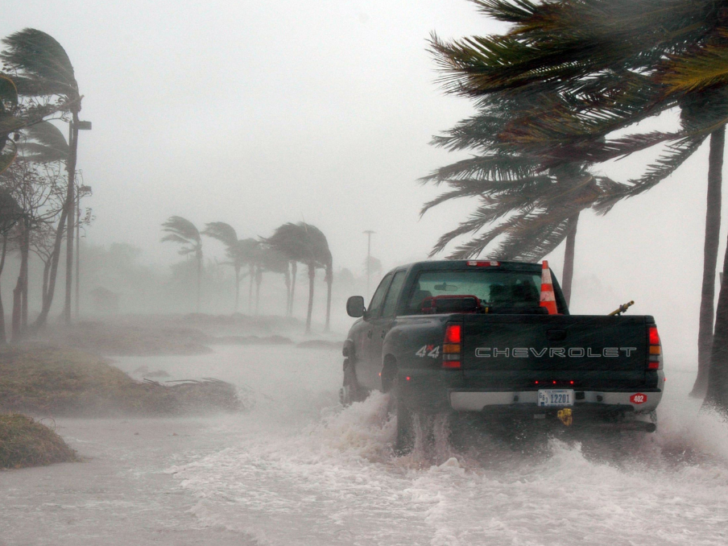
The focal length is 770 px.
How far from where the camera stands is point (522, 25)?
8237 millimetres

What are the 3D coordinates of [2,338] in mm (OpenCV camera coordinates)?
(-9931, 1808, 21591)

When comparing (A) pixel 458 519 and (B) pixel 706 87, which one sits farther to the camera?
(B) pixel 706 87

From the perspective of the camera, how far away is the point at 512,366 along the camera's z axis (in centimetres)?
610

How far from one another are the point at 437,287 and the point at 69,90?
694 inches

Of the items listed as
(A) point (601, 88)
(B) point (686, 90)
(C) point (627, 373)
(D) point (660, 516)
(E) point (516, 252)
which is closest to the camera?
(D) point (660, 516)

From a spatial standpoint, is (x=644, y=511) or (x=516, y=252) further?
(x=516, y=252)

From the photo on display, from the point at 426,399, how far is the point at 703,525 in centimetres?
228

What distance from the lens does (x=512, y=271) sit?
802 centimetres

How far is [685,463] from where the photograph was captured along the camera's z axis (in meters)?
6.42

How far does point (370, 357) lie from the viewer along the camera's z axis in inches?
327

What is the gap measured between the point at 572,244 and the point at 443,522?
14.8 metres

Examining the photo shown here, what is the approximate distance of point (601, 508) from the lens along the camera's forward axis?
5.06m

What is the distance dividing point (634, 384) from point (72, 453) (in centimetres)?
512

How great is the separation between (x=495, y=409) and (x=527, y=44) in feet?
14.9

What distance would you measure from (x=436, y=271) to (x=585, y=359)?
218cm

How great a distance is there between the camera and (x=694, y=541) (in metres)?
4.33

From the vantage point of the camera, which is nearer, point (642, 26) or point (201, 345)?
point (642, 26)

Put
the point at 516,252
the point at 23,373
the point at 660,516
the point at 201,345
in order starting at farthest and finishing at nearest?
the point at 201,345 → the point at 516,252 → the point at 23,373 → the point at 660,516

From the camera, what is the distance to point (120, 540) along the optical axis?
4500 mm

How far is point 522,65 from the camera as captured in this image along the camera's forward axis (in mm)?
8725

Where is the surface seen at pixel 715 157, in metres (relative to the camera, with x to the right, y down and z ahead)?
(5.92, -1.94, 12.73)

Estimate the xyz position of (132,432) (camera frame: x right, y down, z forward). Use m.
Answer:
(-2.79, 1.92, 9.40)
